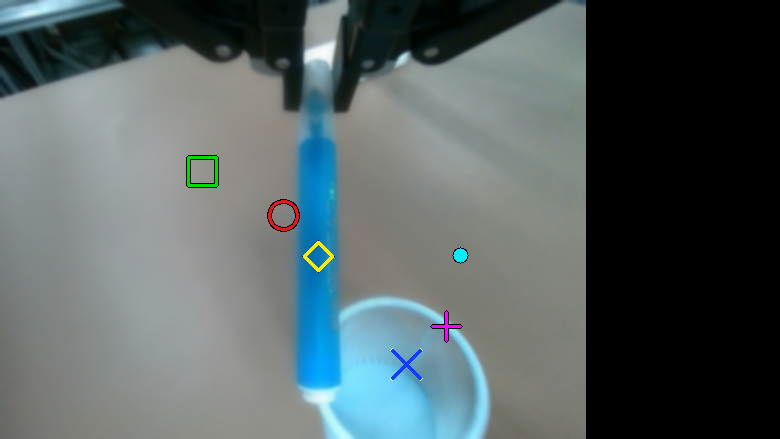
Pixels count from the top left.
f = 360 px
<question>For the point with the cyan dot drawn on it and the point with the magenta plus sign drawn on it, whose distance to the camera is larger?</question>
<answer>The point with the cyan dot drawn on it.</answer>
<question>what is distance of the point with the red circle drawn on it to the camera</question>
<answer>15.4 in.</answer>
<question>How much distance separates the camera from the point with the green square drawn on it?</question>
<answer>17.7 in.</answer>
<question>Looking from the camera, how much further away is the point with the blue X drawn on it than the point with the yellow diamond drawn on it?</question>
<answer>5.6 in.</answer>
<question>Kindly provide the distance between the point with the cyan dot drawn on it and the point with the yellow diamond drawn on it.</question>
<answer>10.7 in.</answer>
